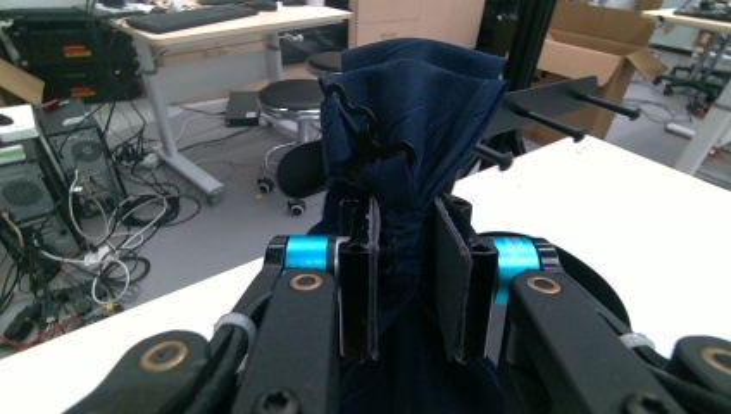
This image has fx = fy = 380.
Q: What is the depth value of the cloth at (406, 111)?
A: 0.09 m.
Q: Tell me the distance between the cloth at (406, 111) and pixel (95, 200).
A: 1.57 m.
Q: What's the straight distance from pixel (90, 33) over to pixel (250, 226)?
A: 1.62 m.
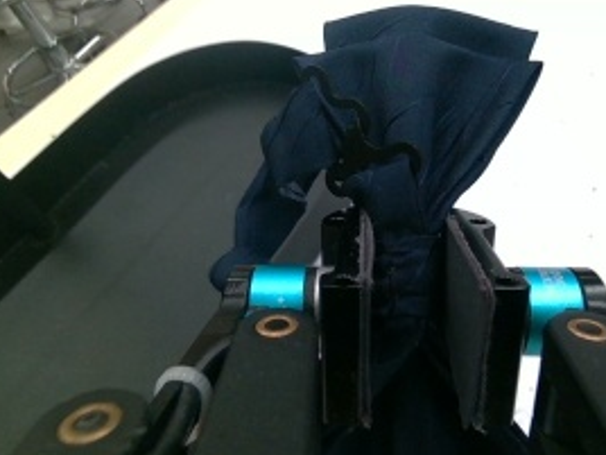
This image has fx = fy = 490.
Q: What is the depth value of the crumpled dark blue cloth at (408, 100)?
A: 0.08 m.
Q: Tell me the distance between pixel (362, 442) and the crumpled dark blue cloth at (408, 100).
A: 0.06 m.
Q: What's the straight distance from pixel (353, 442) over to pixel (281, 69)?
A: 0.24 m.
